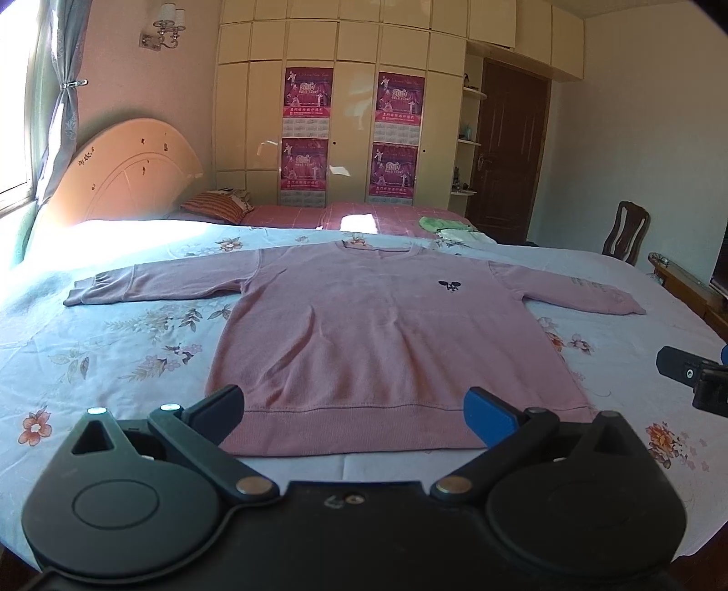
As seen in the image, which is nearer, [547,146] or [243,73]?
[243,73]

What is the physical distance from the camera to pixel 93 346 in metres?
0.385

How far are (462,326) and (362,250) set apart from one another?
331 mm

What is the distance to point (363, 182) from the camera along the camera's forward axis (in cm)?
273.6

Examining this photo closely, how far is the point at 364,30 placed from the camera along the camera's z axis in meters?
2.039

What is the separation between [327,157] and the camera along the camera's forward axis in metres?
2.605

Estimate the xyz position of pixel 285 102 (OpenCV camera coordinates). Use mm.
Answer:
(-574, -1673, 2335)

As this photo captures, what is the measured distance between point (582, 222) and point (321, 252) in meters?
3.006

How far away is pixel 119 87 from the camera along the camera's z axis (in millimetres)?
1082

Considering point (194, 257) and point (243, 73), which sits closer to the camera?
point (194, 257)

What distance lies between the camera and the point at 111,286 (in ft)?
1.719

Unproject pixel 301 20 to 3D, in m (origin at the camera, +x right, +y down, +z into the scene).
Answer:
(-0.439, -2.316, 1.958)

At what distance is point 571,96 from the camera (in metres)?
2.381

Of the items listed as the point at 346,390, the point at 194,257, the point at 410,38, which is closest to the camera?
the point at 346,390

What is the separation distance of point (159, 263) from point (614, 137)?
3.214 metres

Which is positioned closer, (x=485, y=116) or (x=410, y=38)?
(x=410, y=38)

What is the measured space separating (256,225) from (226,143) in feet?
3.719

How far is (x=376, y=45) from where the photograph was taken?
2.116 m

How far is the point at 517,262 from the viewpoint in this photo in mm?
781

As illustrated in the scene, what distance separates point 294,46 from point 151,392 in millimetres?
2820

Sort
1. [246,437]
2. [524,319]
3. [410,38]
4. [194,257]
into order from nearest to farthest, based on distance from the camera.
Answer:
[246,437]
[524,319]
[194,257]
[410,38]

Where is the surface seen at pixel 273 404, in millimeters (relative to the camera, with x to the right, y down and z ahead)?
(-88, 100, 345)

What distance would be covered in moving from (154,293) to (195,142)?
2.159 metres
